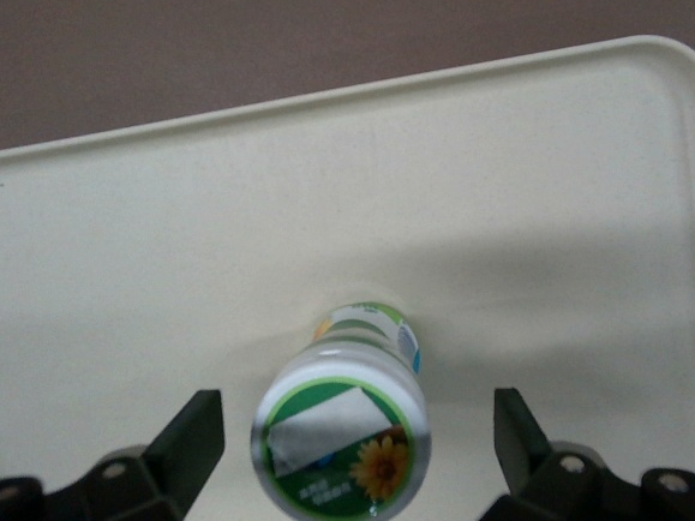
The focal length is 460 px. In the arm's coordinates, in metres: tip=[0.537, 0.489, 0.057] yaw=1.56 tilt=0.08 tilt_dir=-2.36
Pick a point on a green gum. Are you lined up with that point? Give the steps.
Green gum: at (340, 445)
Spot straight below the gripper: (360, 392)
Offset right in the picture ≈ -0.004 m
Offset up in the picture ≈ -0.009 m
Picture right, in the arm's axes = (cos(yaw), sin(yaw)) = (cos(1.56), sin(1.56)) = (0.011, 1.000)
Picture up, in the arm's axes = (-sin(yaw), cos(yaw)) = (-1.000, 0.011)
Move = offset right × picture right + offset up × picture up = -0.004 × (0.011, 1.000) + (-0.009) × (-1.000, 0.011) = (0.009, -0.004) m
Target = tip + move = (0.537, 0.489) + (0.009, -0.004) = (0.546, 0.485) m
Distance to move = √(0.009² + (-0.004)²) = 0.010 m
Lined up (within 0.02 m)? 0.010 < 0.02, so yes
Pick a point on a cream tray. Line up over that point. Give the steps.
Cream tray: at (539, 221)
Spot straight below the gripper: (360, 392)
Offset right in the picture ≈ 0.075 m
Offset up in the picture ≈ 0.053 m
Picture right, in the arm's axes = (cos(yaw), sin(yaw)) = (cos(1.56), sin(1.56)) = (0.011, 1.000)
Picture up, in the arm's axes = (-sin(yaw), cos(yaw)) = (-1.000, 0.011)
Move = offset right × picture right + offset up × picture up = 0.075 × (0.011, 1.000) + 0.053 × (-1.000, 0.011) = (-0.052, 0.076) m
Target = tip + move = (0.537, 0.489) + (-0.052, 0.076) = (0.485, 0.565) m
Distance to move = √((-0.052)² + 0.076²) = 0.092 m
Lined up already (within 0.02 m)? 0.092 ≥ 0.02, so no
